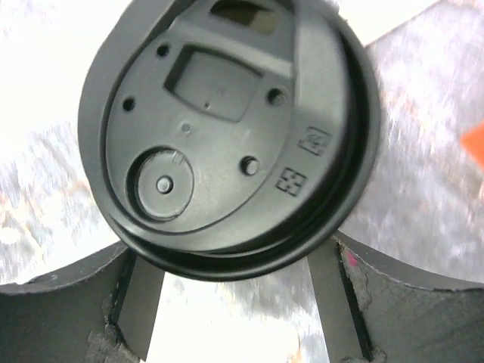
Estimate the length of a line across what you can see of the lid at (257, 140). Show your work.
Physical size ≈ 7.9 cm
Edges: (79, 140), (378, 140)
Size in pixels = 378 − 79 = 299 px
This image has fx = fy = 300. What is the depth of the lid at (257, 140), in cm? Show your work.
Depth = focal length × physical size ÷ size in pixels = 300 × 7.9 ÷ 299 = 7.9 cm
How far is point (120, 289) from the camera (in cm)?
8.8
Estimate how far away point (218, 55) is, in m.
0.07
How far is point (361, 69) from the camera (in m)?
0.07
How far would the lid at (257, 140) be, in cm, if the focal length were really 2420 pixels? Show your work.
Depth = focal length × physical size ÷ size in pixels = 2420 × 7.9 ÷ 299 = 63.9 cm
